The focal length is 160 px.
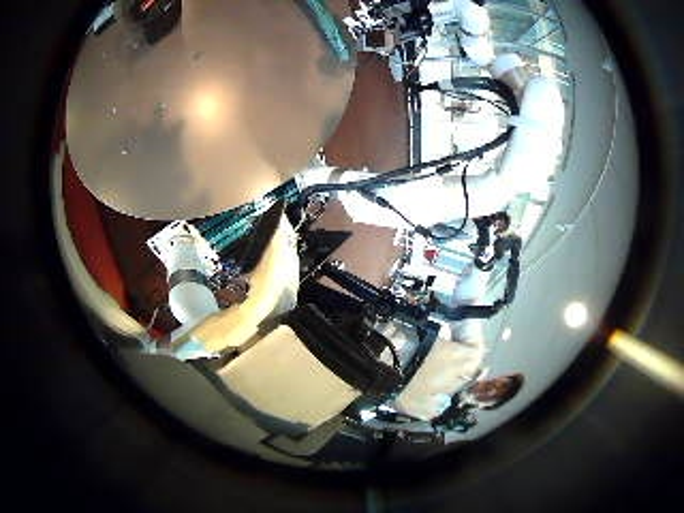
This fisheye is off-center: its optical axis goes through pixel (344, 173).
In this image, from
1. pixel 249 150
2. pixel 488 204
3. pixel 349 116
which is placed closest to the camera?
pixel 488 204

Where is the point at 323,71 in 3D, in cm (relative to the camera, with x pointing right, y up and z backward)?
(-6.0, 29.7, -42.2)

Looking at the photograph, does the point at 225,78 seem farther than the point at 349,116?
No

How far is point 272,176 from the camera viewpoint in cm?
36.9

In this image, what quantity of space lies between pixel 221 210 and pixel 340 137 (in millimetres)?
1427

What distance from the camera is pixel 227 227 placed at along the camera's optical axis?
1.177 feet

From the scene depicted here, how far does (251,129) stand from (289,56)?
0.21 metres

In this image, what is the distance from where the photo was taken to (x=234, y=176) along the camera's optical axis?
29.9 centimetres

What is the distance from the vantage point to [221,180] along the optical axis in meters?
0.28

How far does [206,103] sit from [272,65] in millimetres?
172

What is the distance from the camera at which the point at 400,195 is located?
299mm

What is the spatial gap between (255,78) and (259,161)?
18.6cm

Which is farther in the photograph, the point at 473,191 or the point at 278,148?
the point at 278,148

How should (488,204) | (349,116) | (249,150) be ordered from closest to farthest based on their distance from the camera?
(488,204) → (249,150) → (349,116)

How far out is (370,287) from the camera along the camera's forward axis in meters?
0.62

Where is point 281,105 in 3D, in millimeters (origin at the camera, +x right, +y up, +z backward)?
(-151, 160, -352)

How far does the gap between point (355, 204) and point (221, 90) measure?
0.37m

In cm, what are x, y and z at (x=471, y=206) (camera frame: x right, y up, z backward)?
(23.3, -6.1, -24.6)

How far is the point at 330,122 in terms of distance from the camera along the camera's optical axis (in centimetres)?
47.9

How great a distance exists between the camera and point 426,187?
0.921 feet

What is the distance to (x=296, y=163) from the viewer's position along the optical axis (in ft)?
1.36

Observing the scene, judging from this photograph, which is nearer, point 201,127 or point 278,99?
point 201,127

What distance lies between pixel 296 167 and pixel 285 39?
0.34m
